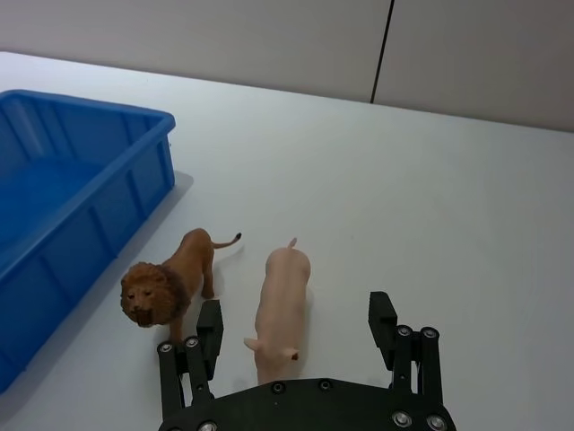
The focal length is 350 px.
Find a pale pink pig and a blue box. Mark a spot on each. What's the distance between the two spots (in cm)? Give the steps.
Pale pink pig: pixel (282, 300), depth ≈ 20.9 cm
Blue box: pixel (89, 111), depth ≈ 32.6 cm
Offset across the image ≈ 23.3 cm
Depth offset = 32.6 - 20.9 = 11.7 cm
Distance = √(offset across the image² + depth offset²) = √(23.3² + 11.7²) = 26.1 cm
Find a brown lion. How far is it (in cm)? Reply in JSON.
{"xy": [176, 278], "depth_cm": 19.6}
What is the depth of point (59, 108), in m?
0.331
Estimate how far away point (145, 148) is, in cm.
28.0
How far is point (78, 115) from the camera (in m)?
0.331
